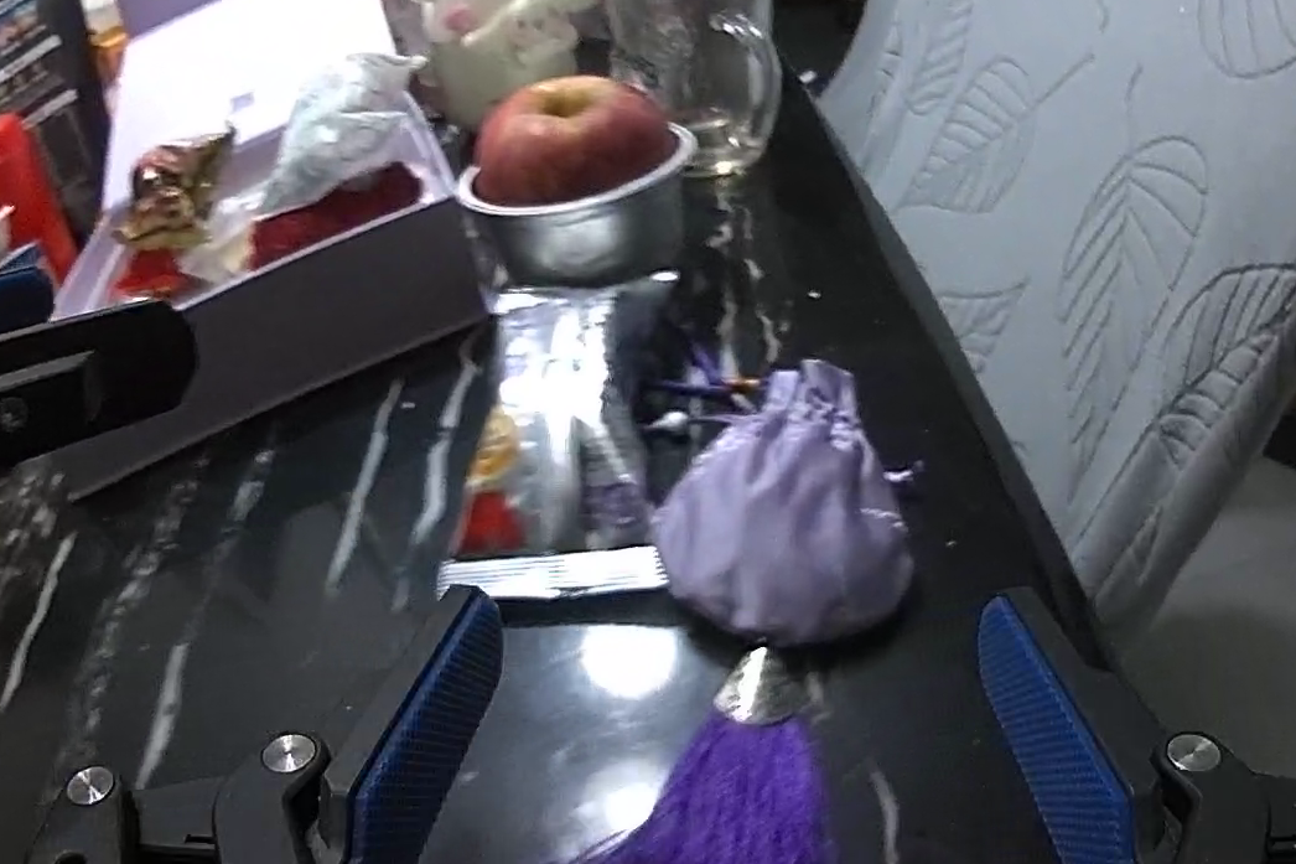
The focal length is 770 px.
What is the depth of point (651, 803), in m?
0.15
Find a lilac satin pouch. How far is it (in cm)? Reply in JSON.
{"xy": [781, 533], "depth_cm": 17.5}
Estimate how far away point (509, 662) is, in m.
0.19
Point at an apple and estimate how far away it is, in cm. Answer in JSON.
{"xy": [554, 141], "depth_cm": 25.9}
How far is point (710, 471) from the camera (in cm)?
18.7
